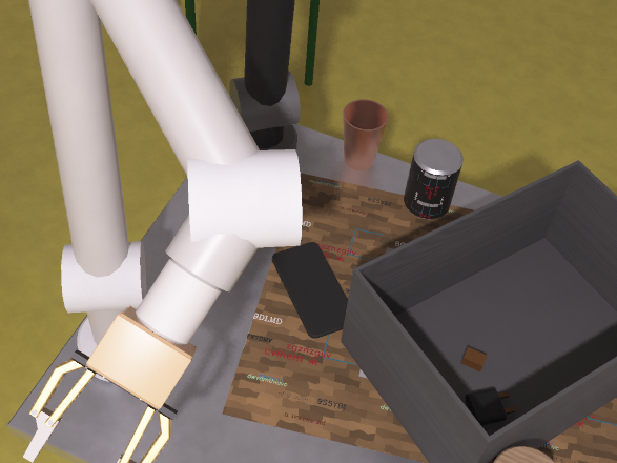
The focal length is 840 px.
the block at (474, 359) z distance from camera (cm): 112.4
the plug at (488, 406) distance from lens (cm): 108.0
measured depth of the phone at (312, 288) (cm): 119.3
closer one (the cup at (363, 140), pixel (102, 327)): pixel (102, 327)
